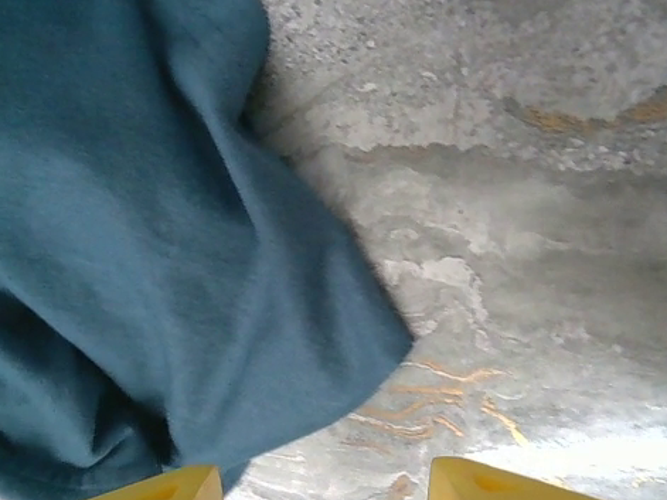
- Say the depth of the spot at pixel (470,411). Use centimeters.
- 13.6 cm
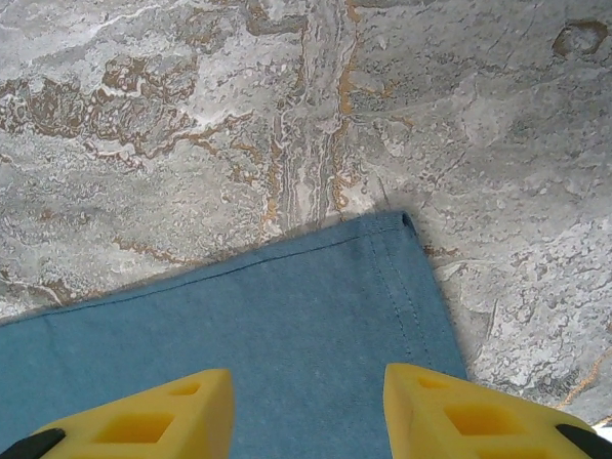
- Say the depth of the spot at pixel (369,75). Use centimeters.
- 14.5 cm
